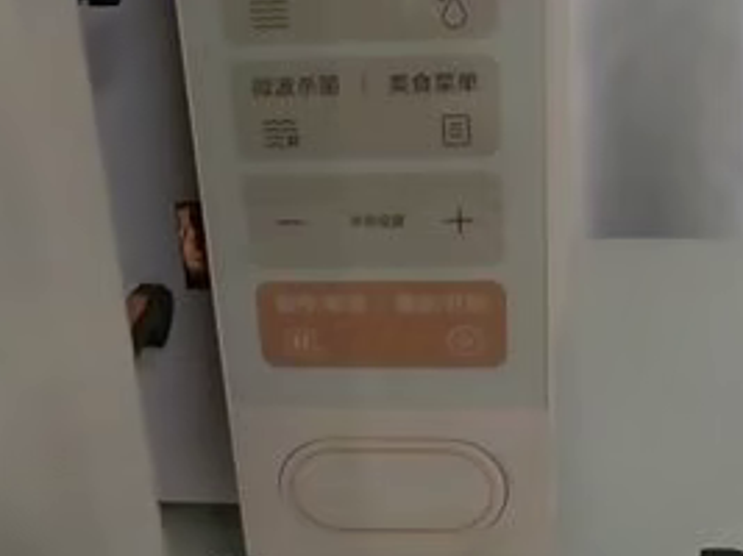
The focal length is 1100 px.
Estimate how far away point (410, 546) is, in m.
0.285
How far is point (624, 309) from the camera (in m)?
0.450
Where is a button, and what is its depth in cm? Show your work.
Pixel: (443, 487)
Edges: (282, 486), (505, 486)
Size in pixels = 505 - 282 = 223 px
Real size ~ 5.7 cm
Distance from the camera = focal length * real size / size in pixels = 1100 * 5.7 / 223 = 28.1 cm
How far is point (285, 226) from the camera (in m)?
0.251
